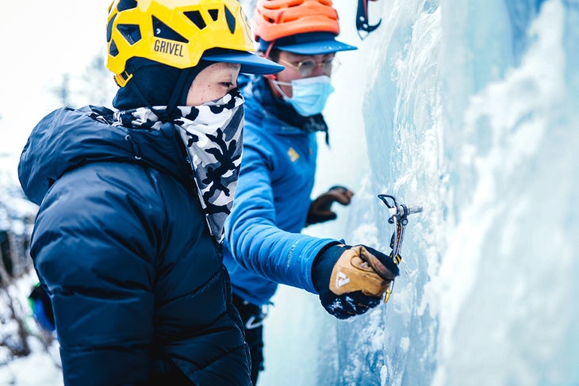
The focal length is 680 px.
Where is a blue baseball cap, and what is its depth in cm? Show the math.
Position in the image: (308, 43)
Opposite edges: (259, 43), (357, 47)
Size in the image = √((357 − 259)² + (47 − 43)²) = 98 px
True size ≈ 24.4 cm
Depth = focal length × true size / size in the image = 680 × 24.4 / 98 = 169.3 cm
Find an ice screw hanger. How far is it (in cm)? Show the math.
Position in the image: (399, 228)
Opposite edges: (385, 302), (395, 197)
Size in the image = √((395 − 385)² + (302 − 197)²) = 105 px
True size ≈ 19.4 cm
Depth = focal length × true size / size in the image = 680 × 19.4 / 105 = 125.6 cm
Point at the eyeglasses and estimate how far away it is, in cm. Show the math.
Position in the image: (312, 66)
Opposite edges: (279, 61), (337, 66)
Size in the image = √((337 − 279)² + (66 − 61)²) = 58 px
True size ≈ 14.6 cm
Depth = focal length × true size / size in the image = 680 × 14.6 / 58 = 171.2 cm
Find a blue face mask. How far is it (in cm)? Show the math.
Position in the image: (308, 94)
Opposite edges: (281, 95), (333, 90)
Size in the image = √((333 − 281)² + (95 − 90)²) = 52 px
True size ≈ 13.0 cm
Depth = focal length × true size / size in the image = 680 × 13.0 / 52 = 170.0 cm
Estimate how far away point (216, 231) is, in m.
1.290
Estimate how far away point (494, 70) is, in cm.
106.3
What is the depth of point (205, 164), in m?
1.266
